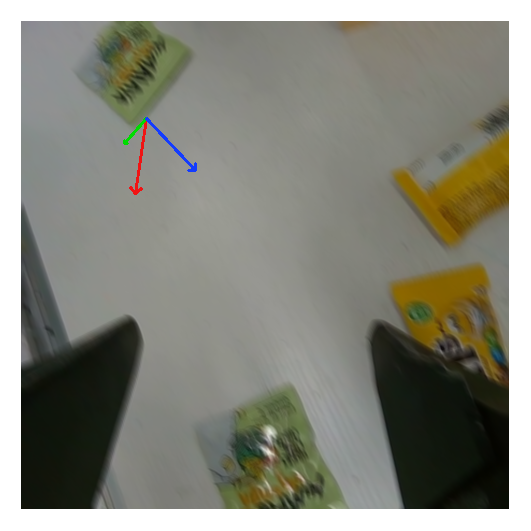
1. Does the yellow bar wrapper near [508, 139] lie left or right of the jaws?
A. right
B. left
A
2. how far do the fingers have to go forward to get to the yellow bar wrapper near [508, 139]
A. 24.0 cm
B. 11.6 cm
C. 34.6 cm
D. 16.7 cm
D
